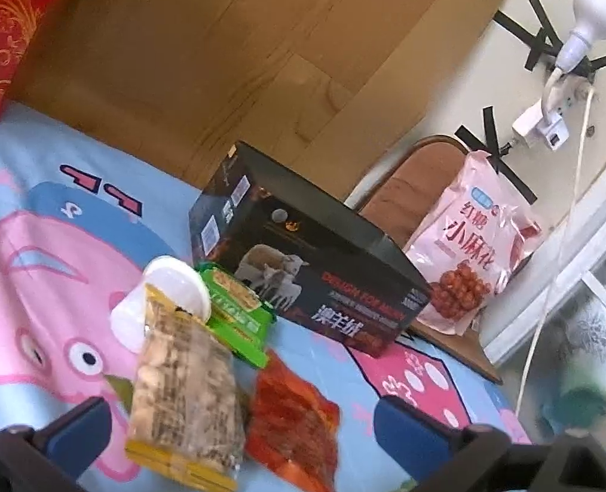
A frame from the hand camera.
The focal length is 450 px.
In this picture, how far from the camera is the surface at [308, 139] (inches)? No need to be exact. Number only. 21
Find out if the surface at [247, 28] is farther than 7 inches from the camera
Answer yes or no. Yes
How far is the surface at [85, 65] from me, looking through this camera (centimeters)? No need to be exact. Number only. 39
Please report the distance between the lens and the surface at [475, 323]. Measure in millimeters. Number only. 764
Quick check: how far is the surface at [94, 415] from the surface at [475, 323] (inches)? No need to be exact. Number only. 30
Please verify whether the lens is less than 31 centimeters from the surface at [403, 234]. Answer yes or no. No
